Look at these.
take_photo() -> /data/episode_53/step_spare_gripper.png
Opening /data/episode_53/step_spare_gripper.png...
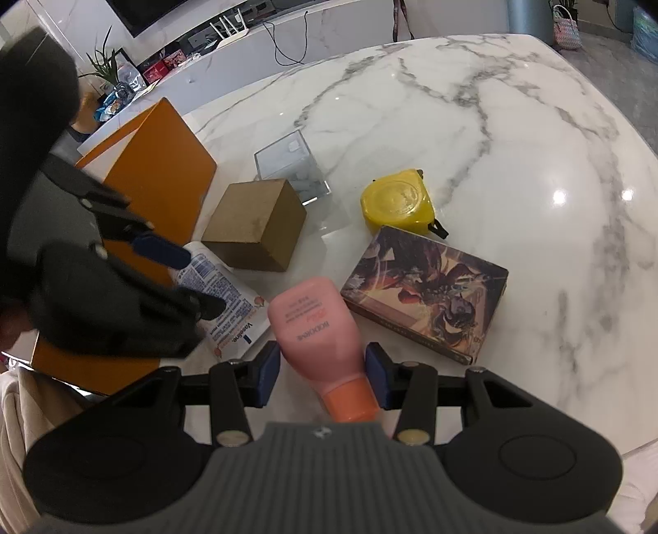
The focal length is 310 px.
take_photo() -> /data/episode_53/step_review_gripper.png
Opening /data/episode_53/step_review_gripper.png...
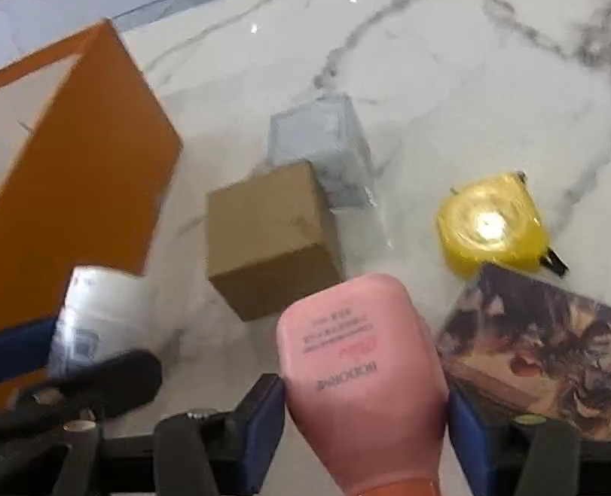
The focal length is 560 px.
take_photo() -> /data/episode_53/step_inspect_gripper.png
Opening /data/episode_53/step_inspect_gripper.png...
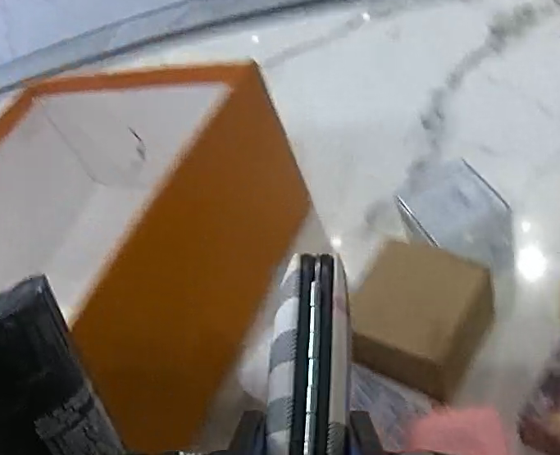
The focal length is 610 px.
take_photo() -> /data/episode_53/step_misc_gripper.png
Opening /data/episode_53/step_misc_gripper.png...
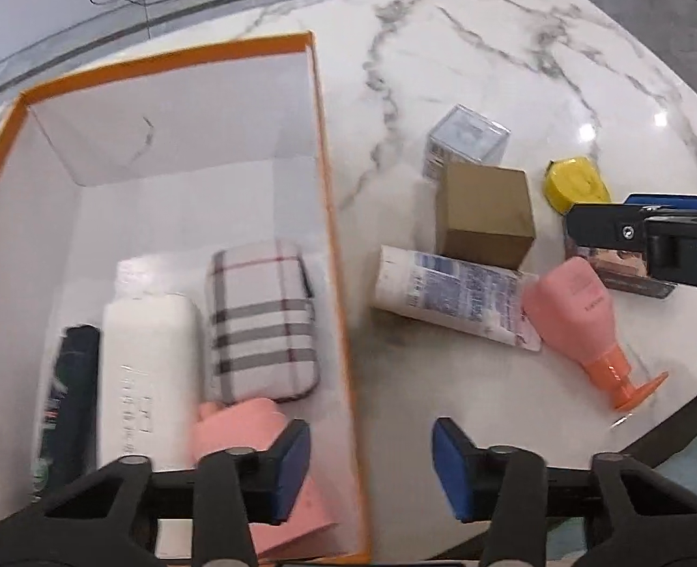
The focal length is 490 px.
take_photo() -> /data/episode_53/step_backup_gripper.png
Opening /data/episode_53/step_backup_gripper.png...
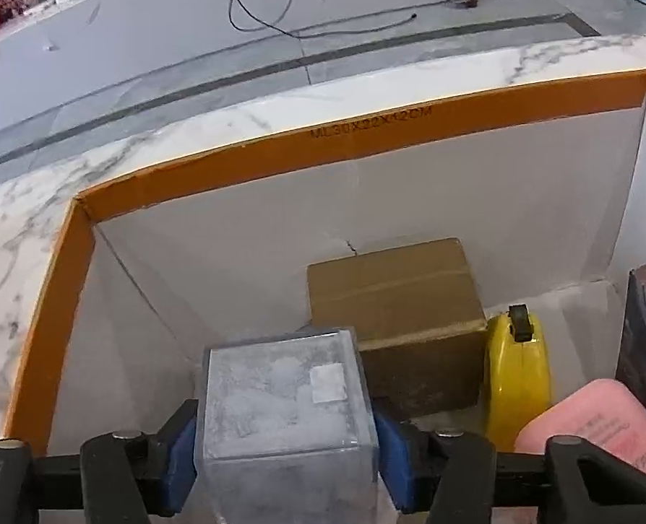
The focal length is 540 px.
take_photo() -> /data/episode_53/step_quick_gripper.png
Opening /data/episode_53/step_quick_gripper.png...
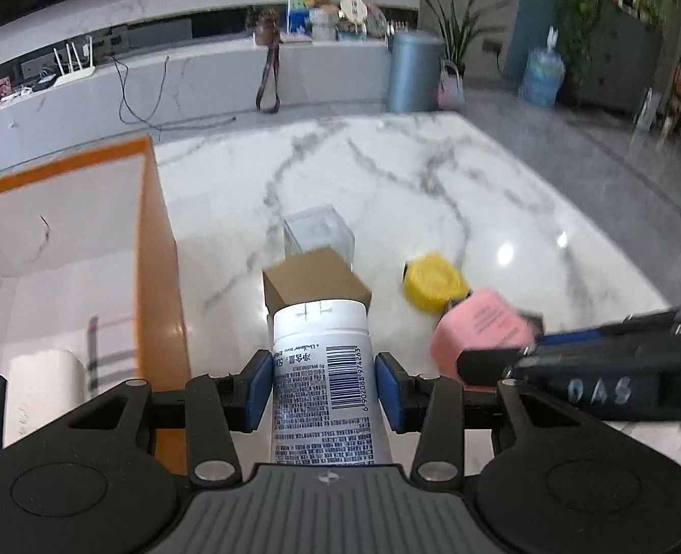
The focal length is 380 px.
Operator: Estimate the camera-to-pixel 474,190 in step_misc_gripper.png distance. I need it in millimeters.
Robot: 298
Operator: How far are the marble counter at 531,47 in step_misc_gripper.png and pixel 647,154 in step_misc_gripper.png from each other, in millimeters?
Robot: 179
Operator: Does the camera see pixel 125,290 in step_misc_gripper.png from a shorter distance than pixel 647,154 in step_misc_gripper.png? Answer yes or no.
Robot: Yes.
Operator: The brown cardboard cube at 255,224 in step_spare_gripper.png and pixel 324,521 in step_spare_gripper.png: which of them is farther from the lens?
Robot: brown cardboard cube at 255,224 in step_spare_gripper.png
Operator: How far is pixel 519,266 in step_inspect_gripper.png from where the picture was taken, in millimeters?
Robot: 321
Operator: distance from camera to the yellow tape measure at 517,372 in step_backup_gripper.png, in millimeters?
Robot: 156
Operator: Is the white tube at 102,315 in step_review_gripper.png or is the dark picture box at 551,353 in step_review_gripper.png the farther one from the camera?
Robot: dark picture box
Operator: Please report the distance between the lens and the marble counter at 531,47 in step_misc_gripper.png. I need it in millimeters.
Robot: 468
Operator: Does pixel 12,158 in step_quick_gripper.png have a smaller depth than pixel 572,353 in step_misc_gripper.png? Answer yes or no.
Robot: No.
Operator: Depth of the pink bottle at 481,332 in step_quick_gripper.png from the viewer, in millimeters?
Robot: 179
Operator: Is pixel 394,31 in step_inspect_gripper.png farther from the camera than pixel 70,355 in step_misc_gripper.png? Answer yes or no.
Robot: Yes.
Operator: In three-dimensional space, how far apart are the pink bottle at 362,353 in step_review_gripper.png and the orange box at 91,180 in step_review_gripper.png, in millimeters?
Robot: 221
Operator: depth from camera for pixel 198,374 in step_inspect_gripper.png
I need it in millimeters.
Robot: 309
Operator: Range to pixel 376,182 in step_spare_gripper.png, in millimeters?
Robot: 215
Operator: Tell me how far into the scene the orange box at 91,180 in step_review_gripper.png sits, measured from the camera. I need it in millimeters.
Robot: 300
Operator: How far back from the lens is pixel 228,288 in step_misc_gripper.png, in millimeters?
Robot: 276
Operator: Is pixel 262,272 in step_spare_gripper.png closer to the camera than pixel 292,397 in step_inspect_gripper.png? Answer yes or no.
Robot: No.
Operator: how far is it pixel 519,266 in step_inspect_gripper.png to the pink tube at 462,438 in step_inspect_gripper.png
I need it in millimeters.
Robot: 130
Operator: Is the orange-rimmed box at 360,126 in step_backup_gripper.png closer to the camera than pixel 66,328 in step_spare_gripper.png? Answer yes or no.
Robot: No.
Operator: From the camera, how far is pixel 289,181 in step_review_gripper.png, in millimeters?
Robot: 273
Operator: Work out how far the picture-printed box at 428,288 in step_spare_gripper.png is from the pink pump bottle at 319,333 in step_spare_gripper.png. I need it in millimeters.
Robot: 67
